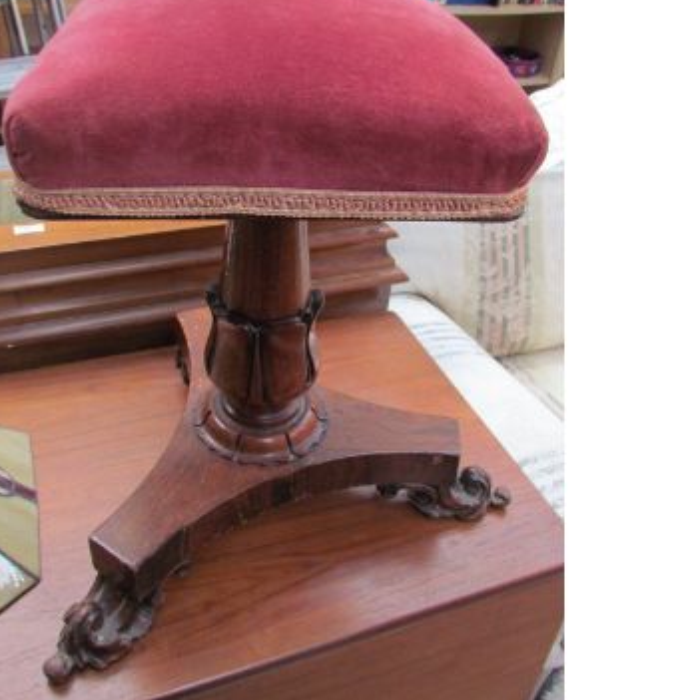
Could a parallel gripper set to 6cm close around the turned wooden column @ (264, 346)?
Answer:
nope
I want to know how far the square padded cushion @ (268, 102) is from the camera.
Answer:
52.7cm
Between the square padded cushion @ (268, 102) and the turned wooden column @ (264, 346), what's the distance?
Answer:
25.2cm
